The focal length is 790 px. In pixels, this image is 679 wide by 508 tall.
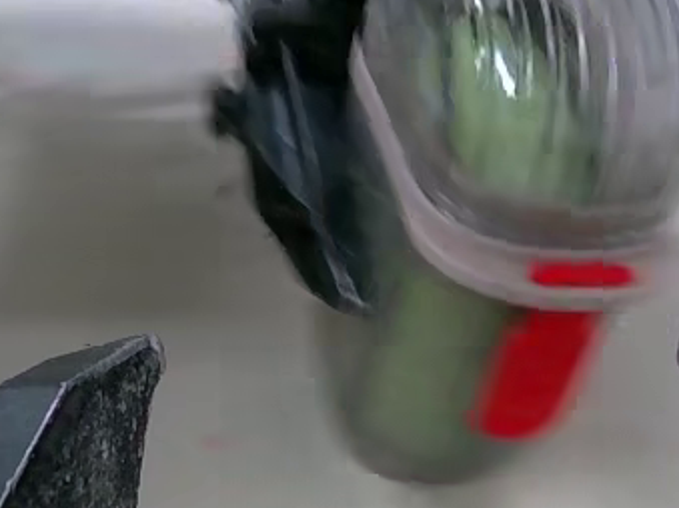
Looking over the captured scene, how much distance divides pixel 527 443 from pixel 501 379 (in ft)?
0.164

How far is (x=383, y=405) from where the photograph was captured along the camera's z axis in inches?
6.04

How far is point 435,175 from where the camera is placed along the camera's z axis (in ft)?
0.393

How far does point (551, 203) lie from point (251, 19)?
95mm

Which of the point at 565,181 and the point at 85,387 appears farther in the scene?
the point at 565,181

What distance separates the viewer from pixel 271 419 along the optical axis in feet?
0.594

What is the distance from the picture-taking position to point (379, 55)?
0.131 metres

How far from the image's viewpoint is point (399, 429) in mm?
156

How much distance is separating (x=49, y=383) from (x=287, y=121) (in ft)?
0.322

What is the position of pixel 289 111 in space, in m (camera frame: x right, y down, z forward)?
(-0.010, -0.030, 0.165)

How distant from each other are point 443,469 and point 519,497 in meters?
0.017

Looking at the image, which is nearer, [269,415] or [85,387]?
[85,387]

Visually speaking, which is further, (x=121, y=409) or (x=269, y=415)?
(x=269, y=415)

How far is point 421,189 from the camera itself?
12.2 cm

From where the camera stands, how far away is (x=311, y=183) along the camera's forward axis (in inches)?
5.87

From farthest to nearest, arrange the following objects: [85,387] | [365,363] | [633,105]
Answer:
[365,363], [633,105], [85,387]

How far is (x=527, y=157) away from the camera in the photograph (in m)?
0.112

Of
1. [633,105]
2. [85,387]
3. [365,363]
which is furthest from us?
[365,363]

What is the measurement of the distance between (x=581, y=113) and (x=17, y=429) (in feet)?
0.273

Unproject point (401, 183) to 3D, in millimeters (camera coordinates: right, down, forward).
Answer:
(10, -11, 125)

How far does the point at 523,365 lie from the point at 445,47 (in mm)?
53

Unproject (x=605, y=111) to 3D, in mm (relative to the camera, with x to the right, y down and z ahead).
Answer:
(37, -20, 110)

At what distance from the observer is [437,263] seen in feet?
0.392
